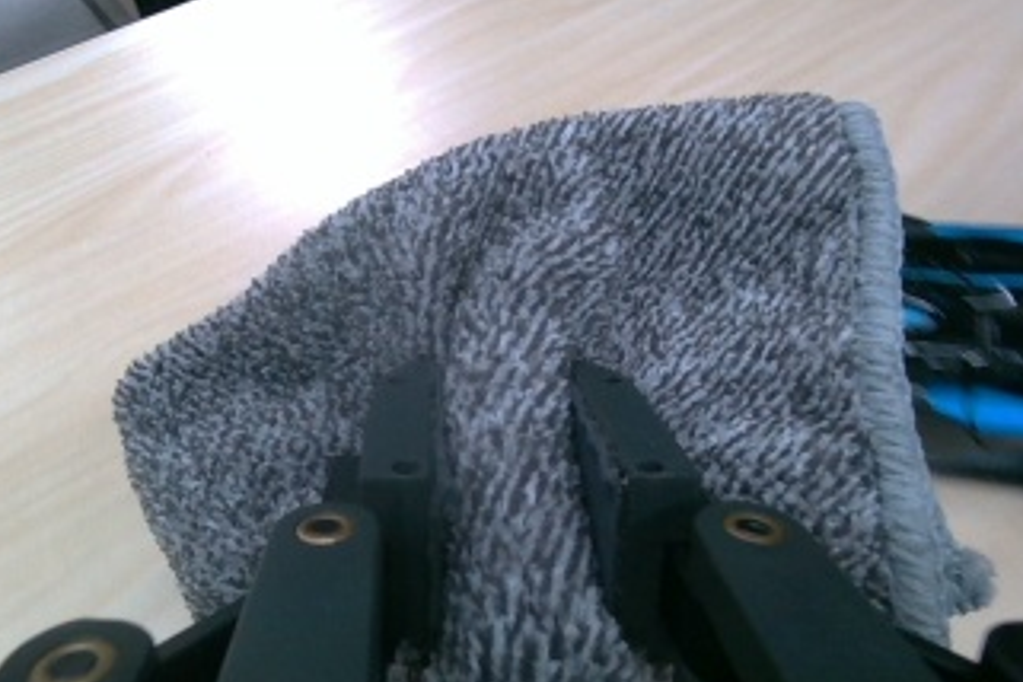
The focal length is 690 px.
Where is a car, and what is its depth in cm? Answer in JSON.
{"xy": [999, 358], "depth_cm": 15.0}
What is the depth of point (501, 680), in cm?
7.1
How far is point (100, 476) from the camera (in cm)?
18.0
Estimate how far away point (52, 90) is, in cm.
27.2
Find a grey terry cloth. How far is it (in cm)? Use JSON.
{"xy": [648, 234], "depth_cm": 9.9}
